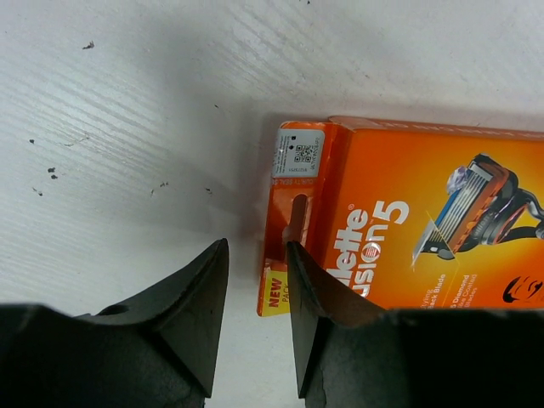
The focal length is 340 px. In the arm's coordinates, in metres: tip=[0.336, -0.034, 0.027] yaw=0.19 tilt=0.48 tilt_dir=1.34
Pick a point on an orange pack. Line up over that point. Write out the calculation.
Orange pack: pixel (422, 214)
Spot straight below the gripper: (254, 231)
Offset right in the picture: about 0.071 m
Offset up in the picture: about 0.015 m
Picture right, in the arm's axes = (cos(yaw), sin(yaw)) = (cos(0.19), sin(0.19)) = (0.982, 0.189)
Picture up, in the arm's axes = (-sin(yaw), cos(yaw)) = (-0.189, 0.982)
Move = offset right * picture right + offset up * picture up = 0.071 * (0.982, 0.189) + 0.015 * (-0.189, 0.982) = (0.067, 0.028) m
Target = tip + move = (0.336, -0.034) + (0.067, 0.028) = (0.403, -0.006) m
Length of the move = sqrt(0.067^2 + 0.028^2) = 0.073 m
Already lined up (within 0.02 m)? 0.073 >= 0.02, so no
